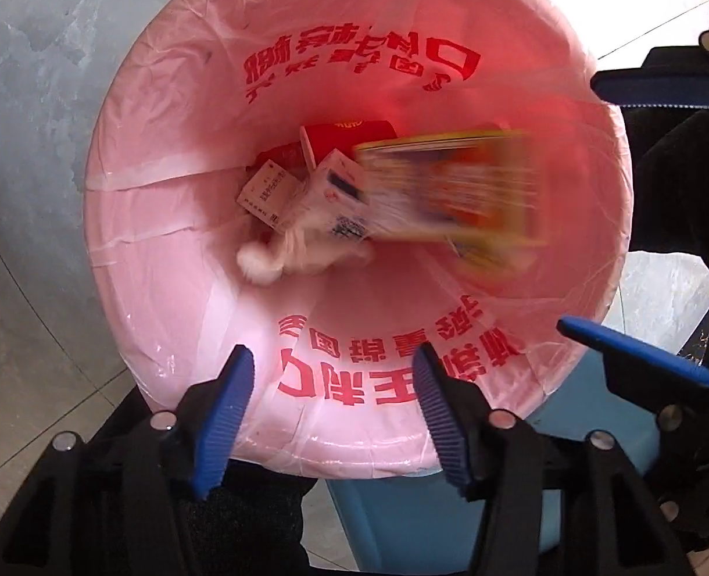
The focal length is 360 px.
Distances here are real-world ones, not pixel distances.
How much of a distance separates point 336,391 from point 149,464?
0.15 metres

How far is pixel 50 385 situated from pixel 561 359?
2.137ft

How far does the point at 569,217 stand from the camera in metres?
0.18

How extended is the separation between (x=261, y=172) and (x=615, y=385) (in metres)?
0.33

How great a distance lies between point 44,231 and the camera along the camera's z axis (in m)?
0.33

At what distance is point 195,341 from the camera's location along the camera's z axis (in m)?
0.16

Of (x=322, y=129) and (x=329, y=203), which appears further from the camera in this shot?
(x=322, y=129)

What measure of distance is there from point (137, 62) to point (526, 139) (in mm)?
212

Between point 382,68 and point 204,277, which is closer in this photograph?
point 204,277

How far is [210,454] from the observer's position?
0.246ft

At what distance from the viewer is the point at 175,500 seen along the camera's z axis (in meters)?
0.05

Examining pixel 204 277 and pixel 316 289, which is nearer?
pixel 204 277

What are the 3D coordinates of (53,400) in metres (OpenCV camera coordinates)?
(-0.489, 0.197, 0.412)

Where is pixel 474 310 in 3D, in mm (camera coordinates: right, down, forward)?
(84, 16, 241)

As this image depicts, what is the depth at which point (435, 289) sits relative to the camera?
0.28 m

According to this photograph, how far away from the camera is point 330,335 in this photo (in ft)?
0.85

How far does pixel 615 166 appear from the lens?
0.461 feet

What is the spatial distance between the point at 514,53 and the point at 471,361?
0.18 metres

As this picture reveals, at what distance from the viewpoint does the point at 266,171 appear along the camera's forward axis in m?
0.33

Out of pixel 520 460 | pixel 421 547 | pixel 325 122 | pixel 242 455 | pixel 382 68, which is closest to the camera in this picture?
pixel 520 460

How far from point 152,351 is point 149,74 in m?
0.11

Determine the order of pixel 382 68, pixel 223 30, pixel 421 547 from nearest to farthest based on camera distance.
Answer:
pixel 223 30 < pixel 382 68 < pixel 421 547

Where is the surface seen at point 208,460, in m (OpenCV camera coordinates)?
(-0.034, 0.041, 0.072)
